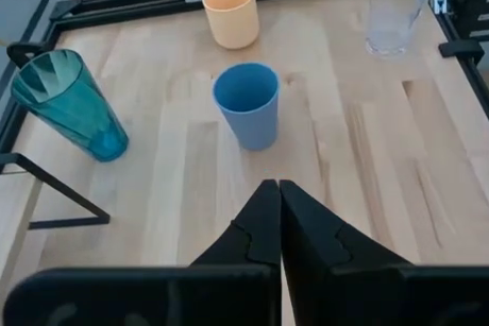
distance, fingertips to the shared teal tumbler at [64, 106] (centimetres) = 37.3
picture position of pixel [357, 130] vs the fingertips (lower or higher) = higher
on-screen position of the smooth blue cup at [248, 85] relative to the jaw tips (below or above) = above
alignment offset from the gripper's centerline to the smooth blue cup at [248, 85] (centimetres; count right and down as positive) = [-1.0, 3.6]
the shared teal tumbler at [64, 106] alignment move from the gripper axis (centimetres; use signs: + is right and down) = [-22.6, 4.8]
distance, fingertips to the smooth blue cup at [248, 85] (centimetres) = 36.1
